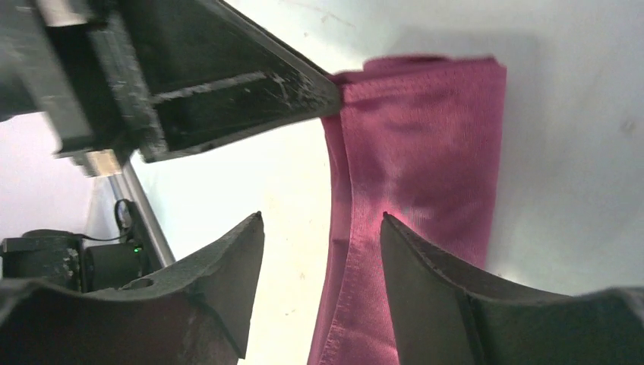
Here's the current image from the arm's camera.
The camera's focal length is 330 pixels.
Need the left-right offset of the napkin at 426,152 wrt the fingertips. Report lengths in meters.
Right: 0.048 m

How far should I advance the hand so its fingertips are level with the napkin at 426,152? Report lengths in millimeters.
About 23 mm

